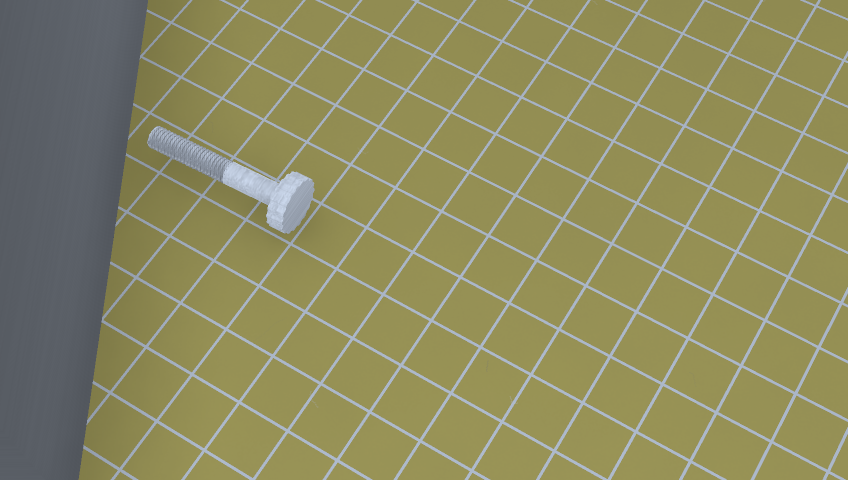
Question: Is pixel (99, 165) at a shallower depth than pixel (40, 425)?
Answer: nope

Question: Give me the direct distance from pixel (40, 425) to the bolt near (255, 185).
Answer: 105 mm

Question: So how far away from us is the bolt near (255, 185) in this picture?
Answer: 398 mm

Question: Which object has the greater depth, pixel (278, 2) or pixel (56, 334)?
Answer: pixel (278, 2)

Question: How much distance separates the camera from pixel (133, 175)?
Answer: 416 mm

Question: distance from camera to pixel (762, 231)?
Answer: 401 mm

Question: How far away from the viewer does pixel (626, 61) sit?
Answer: 436 mm

